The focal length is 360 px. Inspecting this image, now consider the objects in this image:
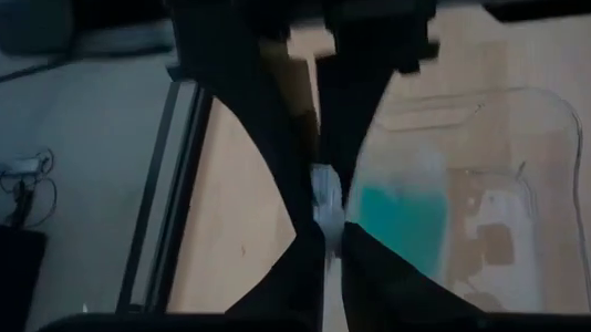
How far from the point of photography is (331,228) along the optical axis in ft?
0.347

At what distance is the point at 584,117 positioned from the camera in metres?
0.287

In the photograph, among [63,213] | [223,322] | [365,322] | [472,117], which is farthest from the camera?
[63,213]

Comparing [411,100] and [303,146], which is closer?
[303,146]

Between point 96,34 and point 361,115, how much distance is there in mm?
82

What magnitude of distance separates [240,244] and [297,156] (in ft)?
0.980

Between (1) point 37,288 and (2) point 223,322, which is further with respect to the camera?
(1) point 37,288

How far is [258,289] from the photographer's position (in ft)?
0.215

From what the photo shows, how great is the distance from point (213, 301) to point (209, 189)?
5.15 inches

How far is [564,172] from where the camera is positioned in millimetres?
281

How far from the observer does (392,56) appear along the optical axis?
3.75 inches

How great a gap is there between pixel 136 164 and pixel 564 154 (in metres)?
1.880

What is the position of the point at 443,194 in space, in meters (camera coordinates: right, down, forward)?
(0.131, 0.025, 0.316)

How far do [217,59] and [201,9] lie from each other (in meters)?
0.014

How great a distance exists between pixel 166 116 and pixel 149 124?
0.116 m

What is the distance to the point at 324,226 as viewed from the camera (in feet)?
0.341

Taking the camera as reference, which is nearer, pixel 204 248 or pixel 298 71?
pixel 298 71

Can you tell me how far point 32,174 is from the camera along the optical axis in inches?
87.21

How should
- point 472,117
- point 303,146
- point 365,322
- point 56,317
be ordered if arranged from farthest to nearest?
point 56,317 > point 472,117 > point 303,146 > point 365,322

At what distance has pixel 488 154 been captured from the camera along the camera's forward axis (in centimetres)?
31.0

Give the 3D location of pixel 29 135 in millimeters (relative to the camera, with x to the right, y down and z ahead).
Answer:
(-1805, -206, 2426)

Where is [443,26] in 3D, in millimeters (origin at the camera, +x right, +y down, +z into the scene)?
(154, -145, 374)

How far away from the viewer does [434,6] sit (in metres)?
0.092
